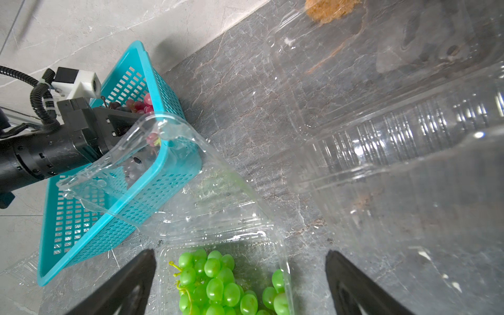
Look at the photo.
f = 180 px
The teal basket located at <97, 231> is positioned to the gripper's left.
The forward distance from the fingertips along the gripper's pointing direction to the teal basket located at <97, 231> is 11 centimetres.
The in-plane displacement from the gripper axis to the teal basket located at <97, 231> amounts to 20 centimetres to the left and 11 centimetres down.
